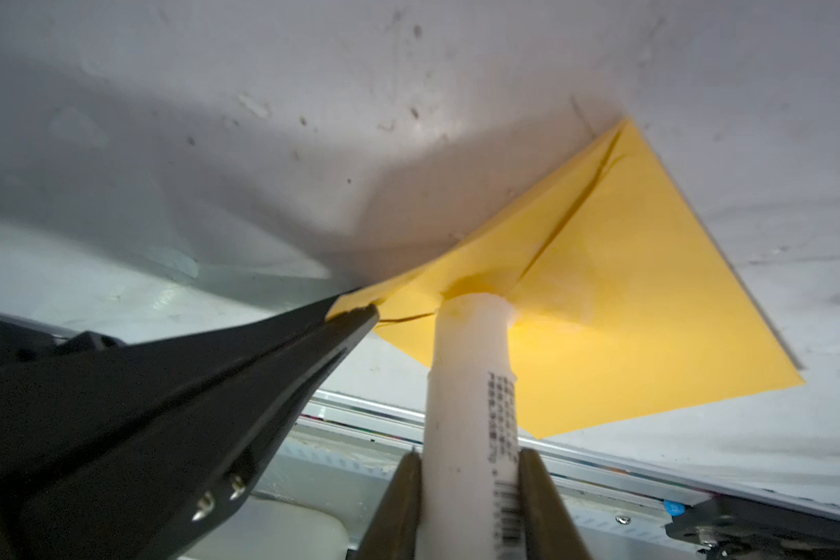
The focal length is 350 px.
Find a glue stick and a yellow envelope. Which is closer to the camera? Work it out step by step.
Glue stick: pixel (470, 529), depth ≈ 6.9 cm
Yellow envelope: pixel (639, 332), depth ≈ 11.4 cm
Comparison: 6.9 < 11.4
Answer: glue stick
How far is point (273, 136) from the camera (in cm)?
8.6
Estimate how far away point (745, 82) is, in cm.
6.4
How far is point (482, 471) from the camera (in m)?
0.078
